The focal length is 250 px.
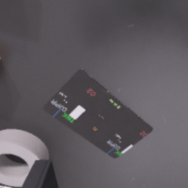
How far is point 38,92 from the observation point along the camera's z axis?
226 millimetres

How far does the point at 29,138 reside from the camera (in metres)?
0.24

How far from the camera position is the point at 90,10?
185 mm

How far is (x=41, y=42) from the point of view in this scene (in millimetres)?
203
